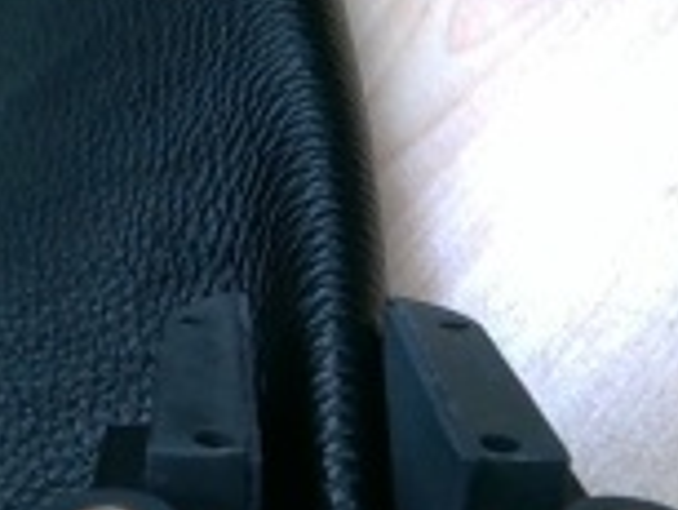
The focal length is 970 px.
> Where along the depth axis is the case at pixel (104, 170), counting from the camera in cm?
14.4 centimetres
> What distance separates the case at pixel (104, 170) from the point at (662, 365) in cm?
8.2 centimetres
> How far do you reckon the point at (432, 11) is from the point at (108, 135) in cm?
5.8 centimetres
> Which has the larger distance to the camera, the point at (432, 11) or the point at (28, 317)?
The point at (432, 11)
